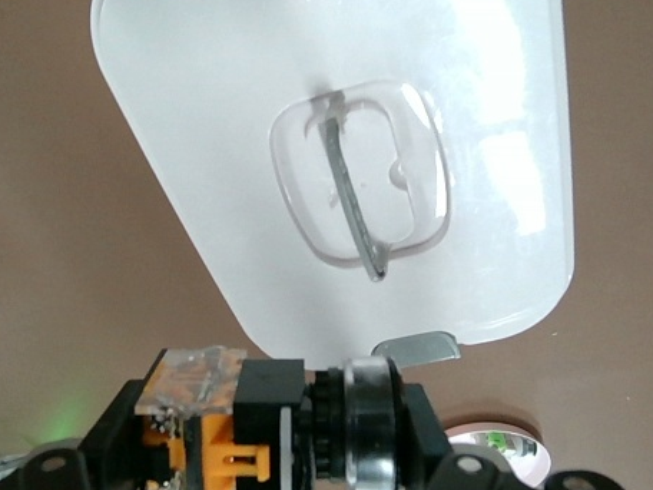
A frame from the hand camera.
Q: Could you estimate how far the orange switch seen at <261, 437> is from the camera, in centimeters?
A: About 13.0 centimeters.
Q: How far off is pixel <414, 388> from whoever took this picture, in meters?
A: Maybe 0.153 meters.
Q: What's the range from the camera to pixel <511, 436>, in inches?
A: Somewhere near 28.6 inches.
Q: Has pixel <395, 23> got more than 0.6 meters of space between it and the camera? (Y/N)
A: N
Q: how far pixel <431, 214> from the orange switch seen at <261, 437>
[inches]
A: It comes to 9.4 inches.
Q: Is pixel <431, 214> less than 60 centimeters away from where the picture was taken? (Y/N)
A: Y
